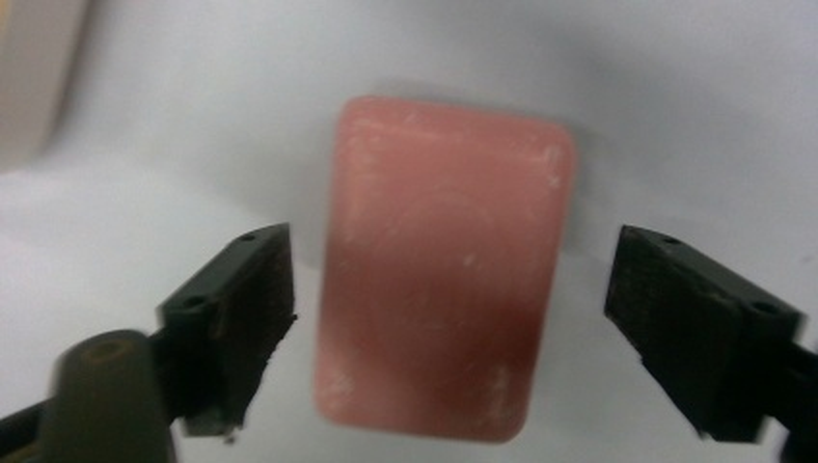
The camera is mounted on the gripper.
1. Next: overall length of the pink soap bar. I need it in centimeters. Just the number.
7.5
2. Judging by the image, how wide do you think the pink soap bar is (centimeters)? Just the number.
5.0
